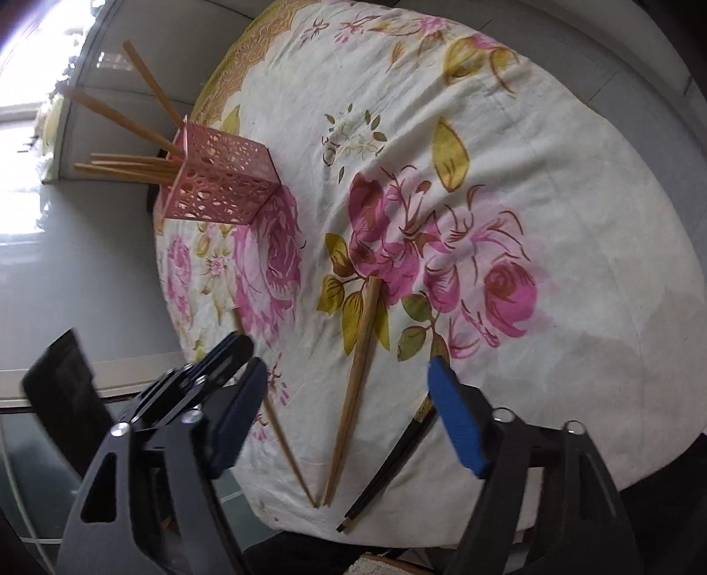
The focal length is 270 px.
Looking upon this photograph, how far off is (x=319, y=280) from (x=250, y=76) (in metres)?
0.343

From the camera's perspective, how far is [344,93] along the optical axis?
192 millimetres

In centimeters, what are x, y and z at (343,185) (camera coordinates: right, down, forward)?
(-0.4, -8.2, 19.7)

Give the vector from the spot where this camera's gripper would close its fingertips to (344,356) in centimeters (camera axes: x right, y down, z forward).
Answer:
(-0.4, 1.2, 7.3)

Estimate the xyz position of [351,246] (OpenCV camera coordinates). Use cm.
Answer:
(0.2, -3.3, 19.1)

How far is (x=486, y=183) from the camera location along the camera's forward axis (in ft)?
0.429

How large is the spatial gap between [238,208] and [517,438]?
28.0 centimetres

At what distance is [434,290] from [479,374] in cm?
5.7

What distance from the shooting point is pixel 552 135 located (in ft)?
0.330

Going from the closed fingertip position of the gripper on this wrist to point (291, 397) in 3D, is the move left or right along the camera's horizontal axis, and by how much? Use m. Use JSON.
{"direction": "left", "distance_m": 0.056}

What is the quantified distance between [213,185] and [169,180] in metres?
0.065

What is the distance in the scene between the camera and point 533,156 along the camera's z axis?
110 millimetres

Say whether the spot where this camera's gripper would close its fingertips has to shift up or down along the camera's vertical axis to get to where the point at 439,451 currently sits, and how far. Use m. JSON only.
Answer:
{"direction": "down", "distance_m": 0.070}

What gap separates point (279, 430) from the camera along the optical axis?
0.260 metres

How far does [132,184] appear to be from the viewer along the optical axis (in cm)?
82.6

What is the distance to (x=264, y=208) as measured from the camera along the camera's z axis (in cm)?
26.4

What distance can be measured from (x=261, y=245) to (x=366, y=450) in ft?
0.706

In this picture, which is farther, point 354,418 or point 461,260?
point 354,418

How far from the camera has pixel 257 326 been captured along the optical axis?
0.898 feet

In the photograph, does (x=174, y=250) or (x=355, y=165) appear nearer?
(x=355, y=165)

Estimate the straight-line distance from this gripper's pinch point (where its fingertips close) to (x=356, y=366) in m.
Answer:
0.064

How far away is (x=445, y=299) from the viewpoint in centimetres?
15.3

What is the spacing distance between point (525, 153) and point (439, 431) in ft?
0.579

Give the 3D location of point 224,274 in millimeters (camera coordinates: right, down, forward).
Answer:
(-158, -23, 320)

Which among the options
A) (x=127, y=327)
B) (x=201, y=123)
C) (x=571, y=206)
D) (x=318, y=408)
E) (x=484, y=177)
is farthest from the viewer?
(x=127, y=327)

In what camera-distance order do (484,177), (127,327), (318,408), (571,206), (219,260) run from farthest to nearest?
1. (127,327)
2. (219,260)
3. (318,408)
4. (484,177)
5. (571,206)
